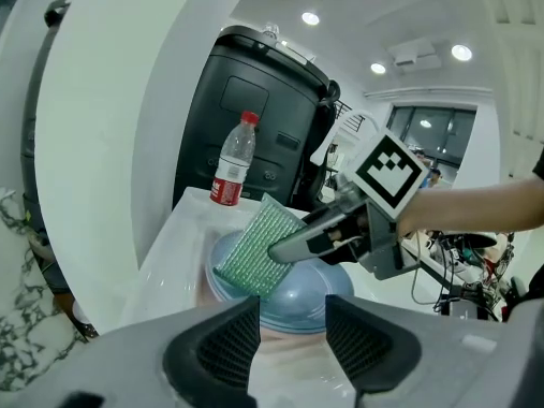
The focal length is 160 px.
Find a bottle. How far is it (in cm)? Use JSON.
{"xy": [238, 145], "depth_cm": 28.8}
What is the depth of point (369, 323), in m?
0.067
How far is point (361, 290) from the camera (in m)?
0.344
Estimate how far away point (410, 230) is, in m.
0.172
